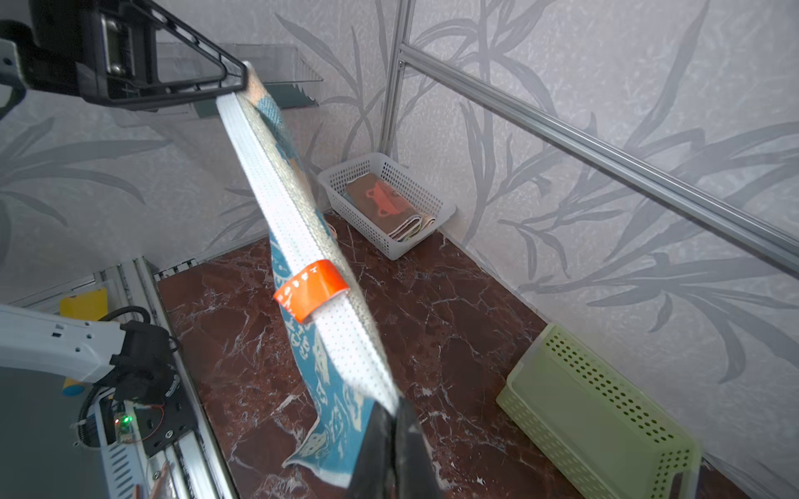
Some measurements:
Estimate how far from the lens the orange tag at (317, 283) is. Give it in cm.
About 10.8 cm from the camera.
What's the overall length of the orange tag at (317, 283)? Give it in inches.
1.0 in, roughly.
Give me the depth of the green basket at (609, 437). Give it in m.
The depth is 0.563 m.
